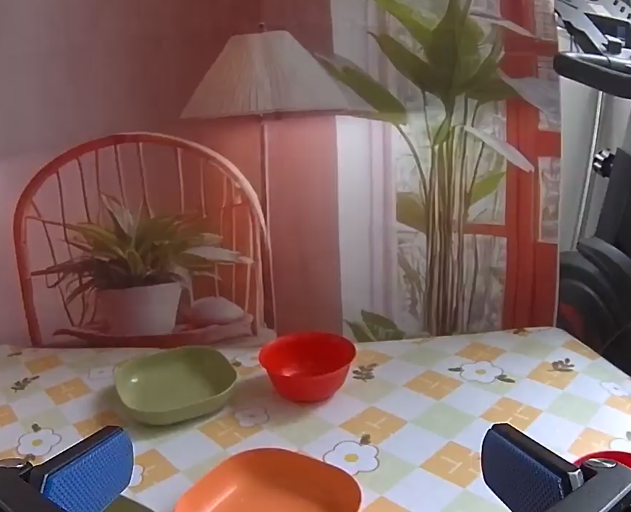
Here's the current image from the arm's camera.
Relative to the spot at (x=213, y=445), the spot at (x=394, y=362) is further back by 0.15 m.
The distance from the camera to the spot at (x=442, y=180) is 0.84 m.
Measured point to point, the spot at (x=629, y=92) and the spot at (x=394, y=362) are 0.46 m apart.
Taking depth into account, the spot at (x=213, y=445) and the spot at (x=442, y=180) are 0.54 m apart.
